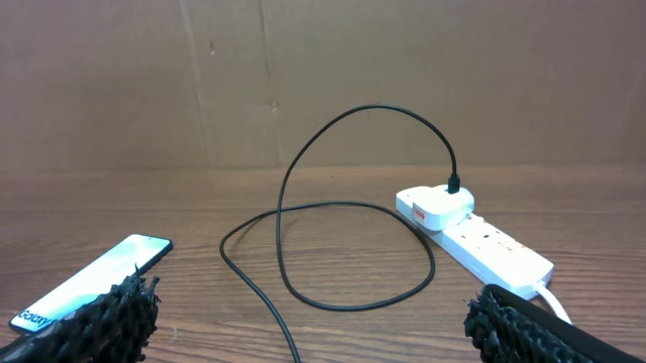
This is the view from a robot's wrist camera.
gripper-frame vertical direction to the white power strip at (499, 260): down
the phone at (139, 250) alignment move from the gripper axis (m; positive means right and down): [-0.23, 0.19]
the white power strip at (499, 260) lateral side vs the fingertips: right
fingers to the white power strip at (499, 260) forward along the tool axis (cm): 19
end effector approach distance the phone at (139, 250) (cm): 27
